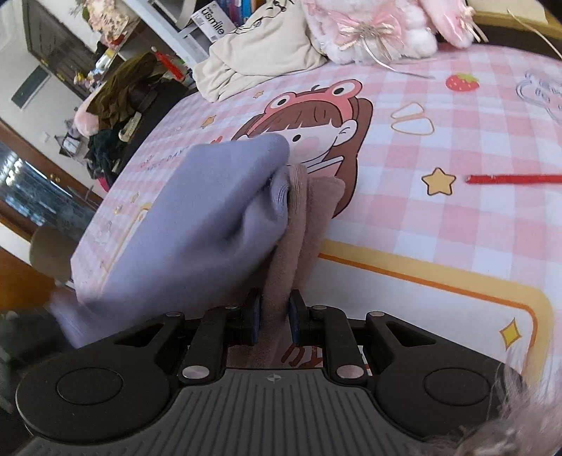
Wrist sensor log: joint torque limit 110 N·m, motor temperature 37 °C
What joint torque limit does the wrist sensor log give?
The joint torque limit is 110 N·m.
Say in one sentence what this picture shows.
A dark gripper is close to a folded piece of fabric lying on a pink and white cartoon-patterned surface.
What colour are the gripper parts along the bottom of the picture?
They are black.
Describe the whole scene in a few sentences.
Folded greyish-purple and brownish-pink fabric stands in the middle of a checked surface printed with a cartoon face, stars and a strawberry. Pink and white plush items and a cream cloth lie along the far edge. The background on the left is tilted and cluttered, and black gripper parts fill the bottom.
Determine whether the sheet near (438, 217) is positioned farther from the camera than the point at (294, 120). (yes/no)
No.
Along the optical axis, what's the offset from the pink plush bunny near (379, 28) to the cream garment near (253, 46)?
173 mm.
